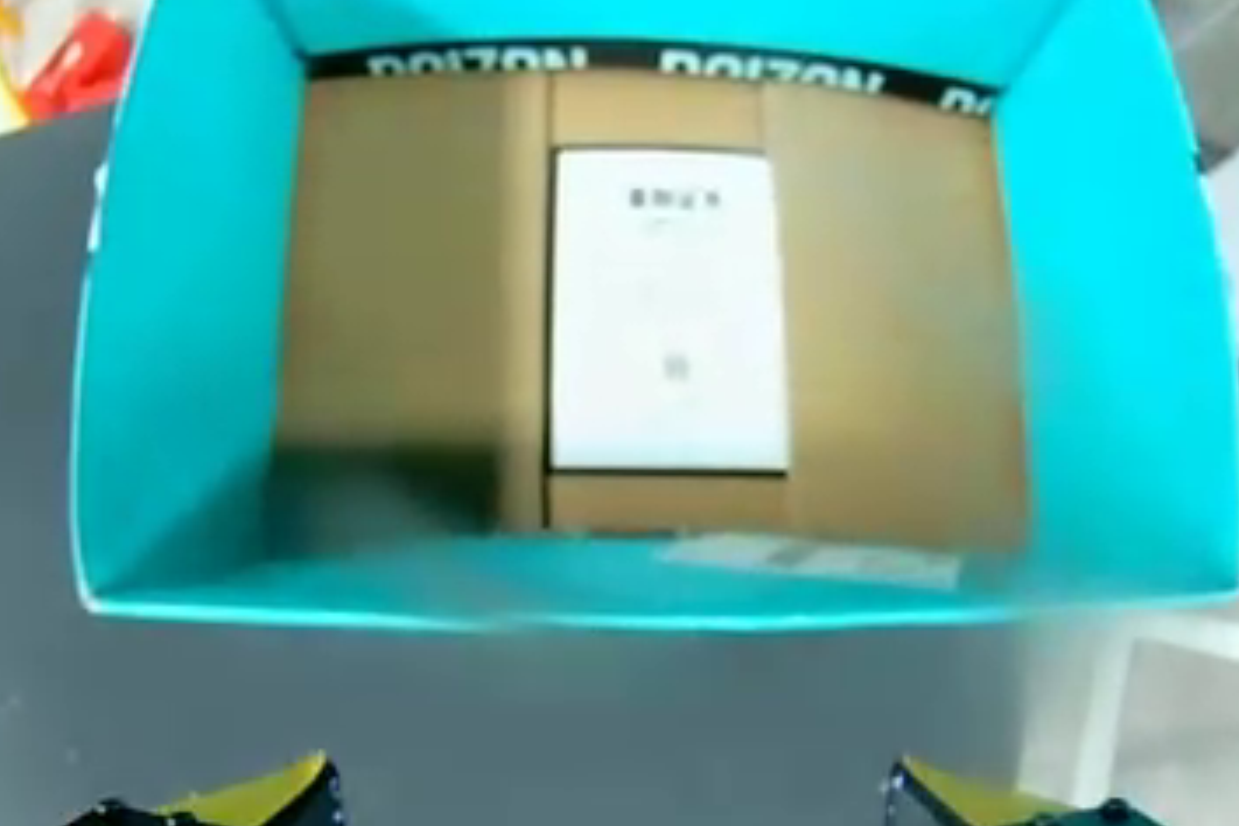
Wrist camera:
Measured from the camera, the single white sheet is 345 millimeters away.
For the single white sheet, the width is 112 millimeters.
